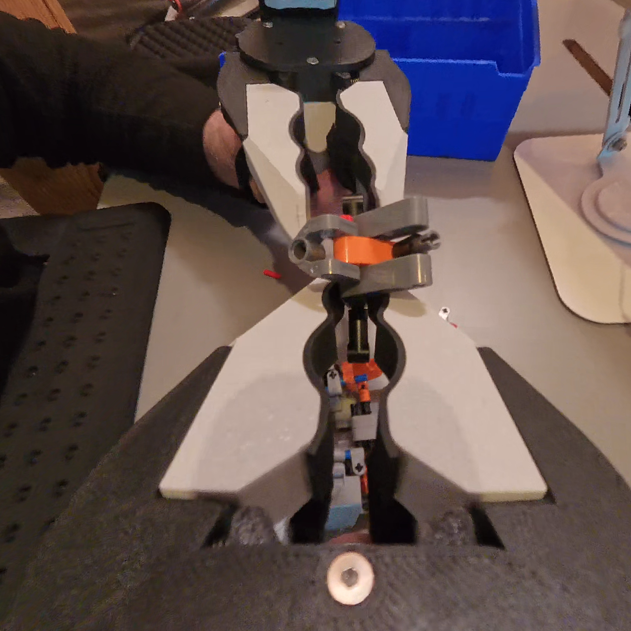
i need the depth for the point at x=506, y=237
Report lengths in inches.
~13.2 in.

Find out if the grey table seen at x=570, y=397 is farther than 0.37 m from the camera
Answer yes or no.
No.

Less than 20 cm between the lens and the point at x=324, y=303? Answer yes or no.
Yes.

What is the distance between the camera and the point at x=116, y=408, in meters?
~0.294 m.

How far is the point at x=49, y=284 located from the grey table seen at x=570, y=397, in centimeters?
~42.3 cm.

